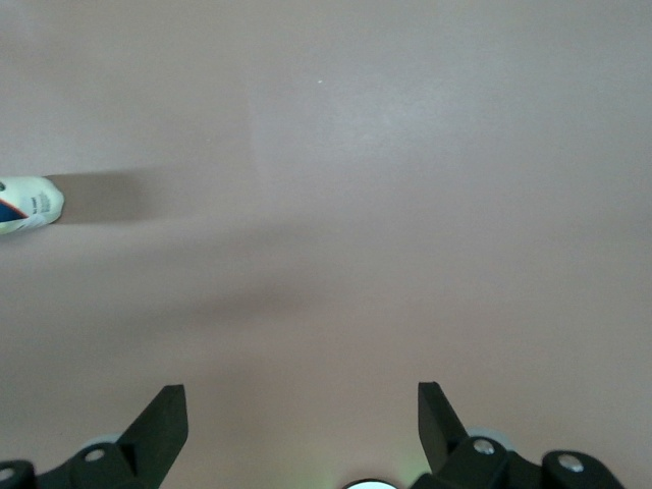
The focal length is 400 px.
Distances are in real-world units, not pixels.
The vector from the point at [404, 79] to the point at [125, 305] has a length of 21.6 inches.
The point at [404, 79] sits 22.4 inches from the camera.
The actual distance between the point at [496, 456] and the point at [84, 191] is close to 25.6 inches.
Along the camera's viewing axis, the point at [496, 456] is 3.9 inches out.
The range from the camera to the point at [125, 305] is 24.5 inches.
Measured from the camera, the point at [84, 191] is 23.0 inches away.
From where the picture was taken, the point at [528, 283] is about 25.0 inches away.
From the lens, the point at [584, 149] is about 23.4 inches away.
